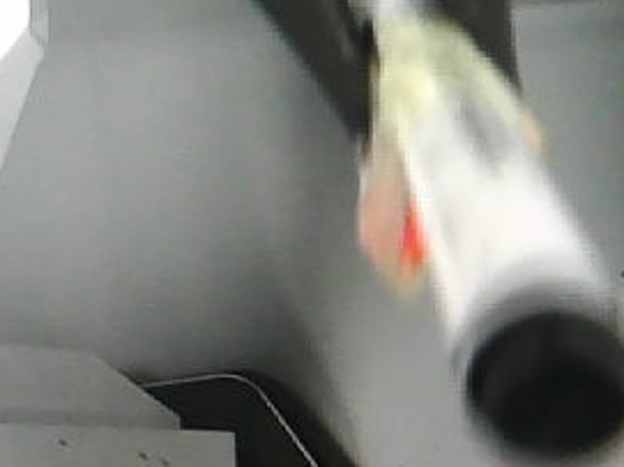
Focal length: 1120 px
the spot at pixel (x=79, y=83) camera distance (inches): 50.3
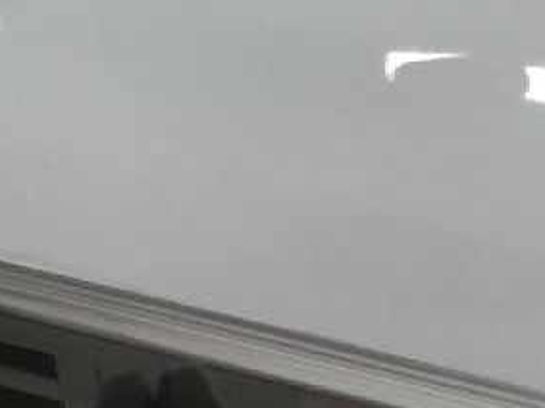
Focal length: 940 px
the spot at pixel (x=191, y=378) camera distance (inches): 4.4
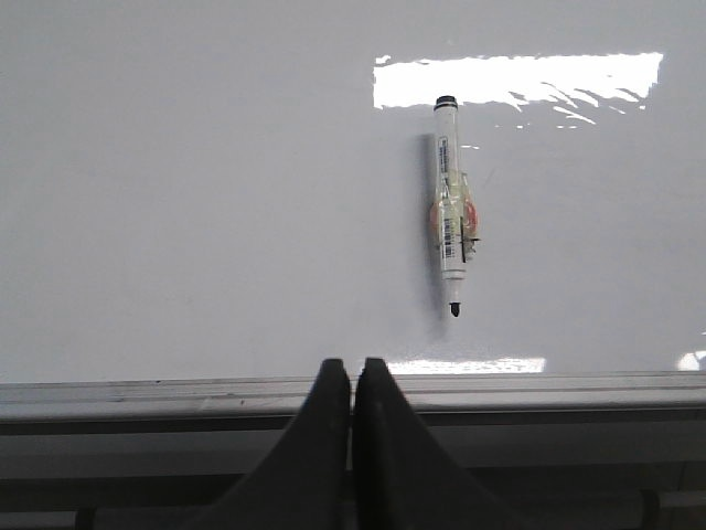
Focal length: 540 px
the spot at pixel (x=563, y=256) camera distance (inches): 13.4
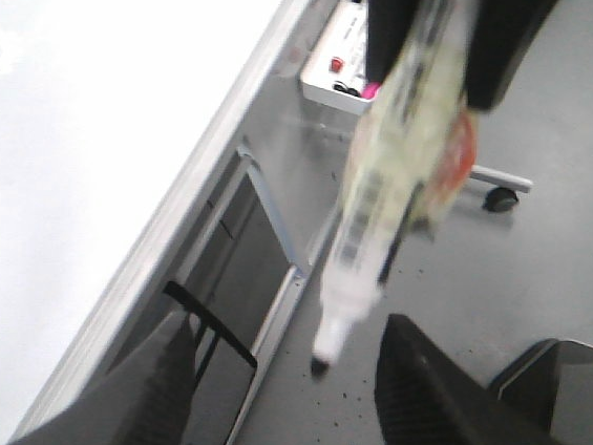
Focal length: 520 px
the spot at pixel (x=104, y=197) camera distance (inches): 11.6
